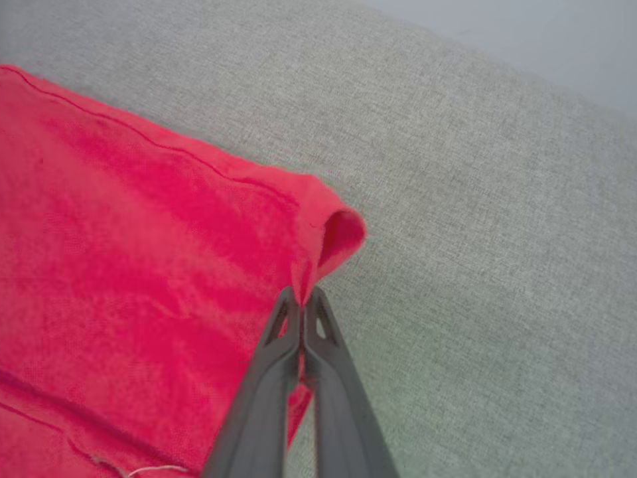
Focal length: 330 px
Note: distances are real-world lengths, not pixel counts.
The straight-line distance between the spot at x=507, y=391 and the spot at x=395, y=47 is 21 cm.
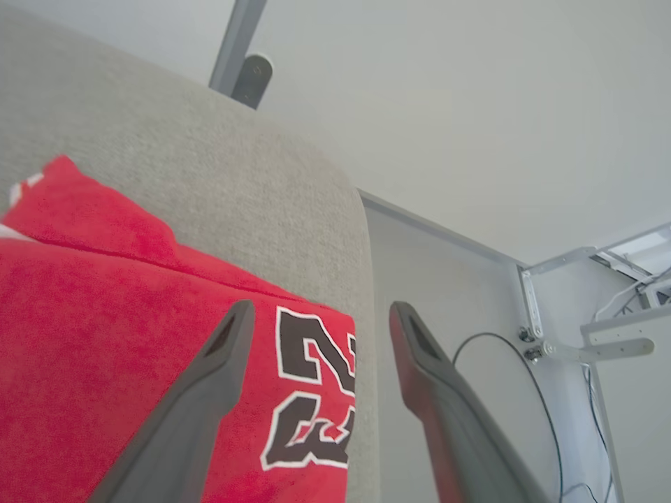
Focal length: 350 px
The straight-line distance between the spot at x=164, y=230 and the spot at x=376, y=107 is 53 cm.
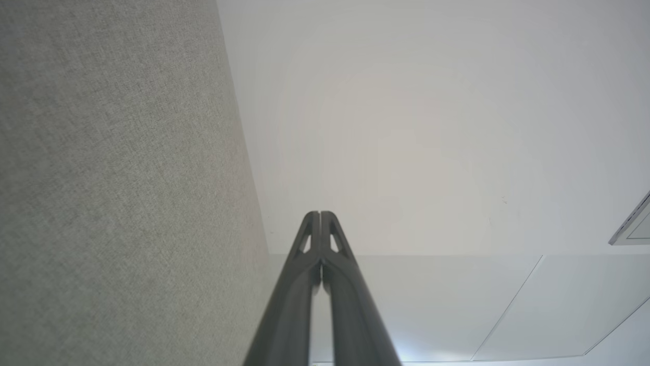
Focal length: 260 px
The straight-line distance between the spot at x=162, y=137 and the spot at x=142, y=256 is 9 cm.
